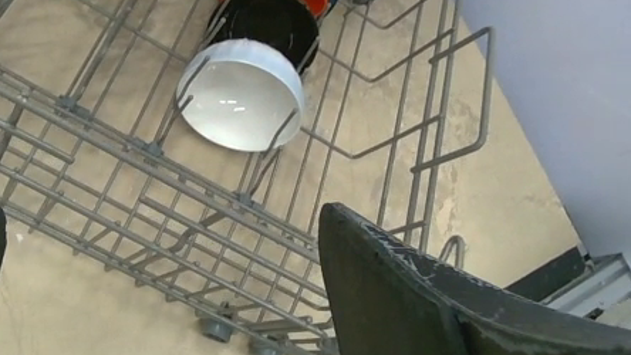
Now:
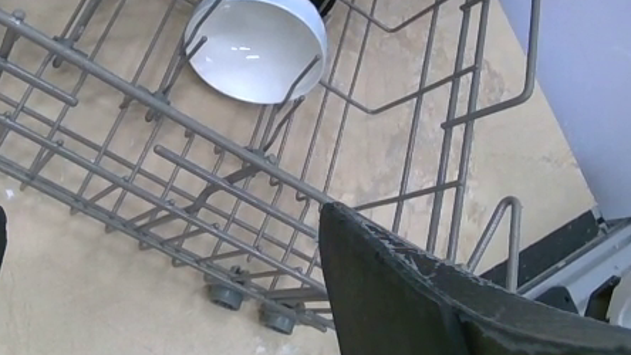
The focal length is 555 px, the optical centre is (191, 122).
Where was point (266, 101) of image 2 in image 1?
[252, 149]
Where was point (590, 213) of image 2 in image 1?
[576, 250]
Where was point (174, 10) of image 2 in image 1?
[168, 67]
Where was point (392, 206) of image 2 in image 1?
hidden
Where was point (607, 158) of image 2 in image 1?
[589, 196]
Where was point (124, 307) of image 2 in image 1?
[122, 341]
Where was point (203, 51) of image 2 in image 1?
[193, 106]
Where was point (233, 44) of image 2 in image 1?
[222, 98]
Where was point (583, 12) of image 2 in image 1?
[556, 58]
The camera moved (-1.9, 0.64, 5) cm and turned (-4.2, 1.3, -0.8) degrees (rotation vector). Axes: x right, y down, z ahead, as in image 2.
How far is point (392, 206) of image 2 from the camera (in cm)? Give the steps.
Same point in image 1: hidden, so can't triangulate
Estimated depth ≈ 56.9 cm
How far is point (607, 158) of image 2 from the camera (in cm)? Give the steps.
Same point in image 1: (589, 196)
Lens distortion: too large to triangulate
Estimated depth ≈ 72.3 cm
